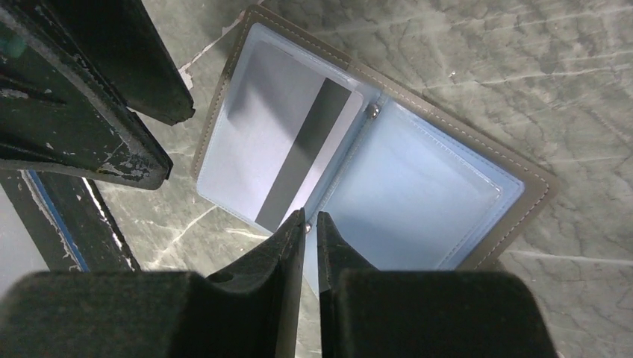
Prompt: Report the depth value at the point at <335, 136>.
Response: about 14.6 cm

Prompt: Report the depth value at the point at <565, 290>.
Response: about 13.8 cm

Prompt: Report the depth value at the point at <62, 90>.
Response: about 7.9 cm

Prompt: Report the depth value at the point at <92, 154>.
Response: about 9.2 cm

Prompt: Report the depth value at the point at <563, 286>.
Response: about 13.7 cm

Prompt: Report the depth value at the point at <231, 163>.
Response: about 16.5 cm

